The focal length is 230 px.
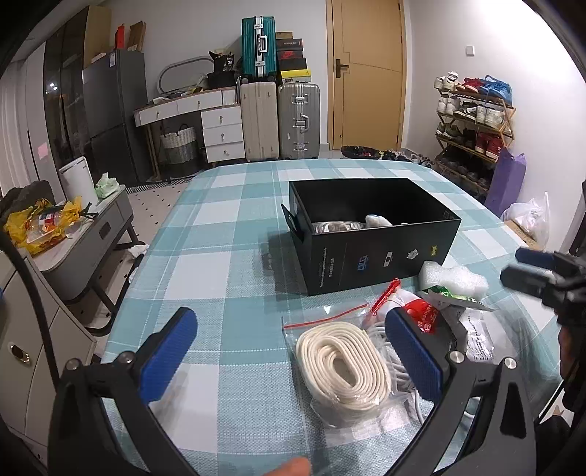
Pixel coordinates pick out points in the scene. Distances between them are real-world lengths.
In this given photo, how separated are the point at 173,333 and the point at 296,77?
2.03 meters

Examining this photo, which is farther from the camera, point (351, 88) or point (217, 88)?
point (351, 88)

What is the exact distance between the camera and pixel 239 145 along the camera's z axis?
1.76 metres

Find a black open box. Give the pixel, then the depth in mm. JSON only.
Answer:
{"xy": [381, 253], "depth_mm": 200}

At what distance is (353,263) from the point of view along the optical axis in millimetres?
202

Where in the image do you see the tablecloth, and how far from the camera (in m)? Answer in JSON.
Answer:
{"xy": [227, 271], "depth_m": 0.248}

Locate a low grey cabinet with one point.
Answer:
[73,249]

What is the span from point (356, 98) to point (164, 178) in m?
2.12

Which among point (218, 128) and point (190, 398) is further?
point (218, 128)

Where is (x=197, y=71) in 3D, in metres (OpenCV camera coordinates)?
(-0.896, -1.631, 1.530)

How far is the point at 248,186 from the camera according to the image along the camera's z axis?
1.463 feet

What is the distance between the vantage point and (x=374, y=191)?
291mm

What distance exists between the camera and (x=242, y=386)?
144mm

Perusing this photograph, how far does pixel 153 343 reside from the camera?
0.07 m

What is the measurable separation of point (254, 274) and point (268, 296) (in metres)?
0.04

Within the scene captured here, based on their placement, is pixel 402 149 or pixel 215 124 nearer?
pixel 215 124

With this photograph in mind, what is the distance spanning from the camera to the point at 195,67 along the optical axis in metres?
1.50

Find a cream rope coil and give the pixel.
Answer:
(344, 363)

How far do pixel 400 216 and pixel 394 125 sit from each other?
2.53 meters

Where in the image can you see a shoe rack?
[471, 124]

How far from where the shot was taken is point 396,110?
2.07 metres

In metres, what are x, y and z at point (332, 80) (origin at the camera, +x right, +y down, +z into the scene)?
(0.417, -1.674, 1.841)
